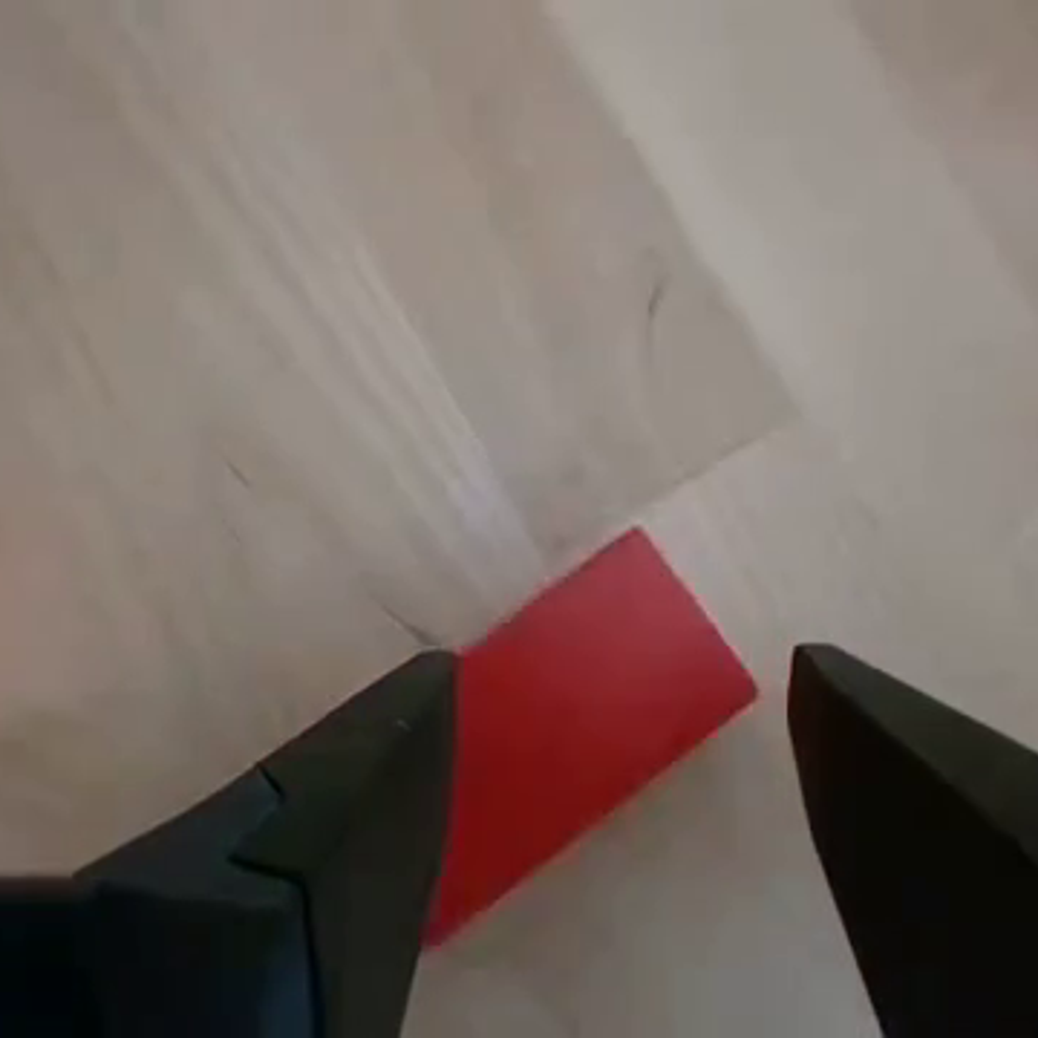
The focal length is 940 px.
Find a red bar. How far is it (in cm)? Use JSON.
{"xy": [578, 707], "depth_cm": 13.0}
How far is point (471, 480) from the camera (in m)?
0.15
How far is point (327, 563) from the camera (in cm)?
14.6
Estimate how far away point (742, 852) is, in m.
0.14
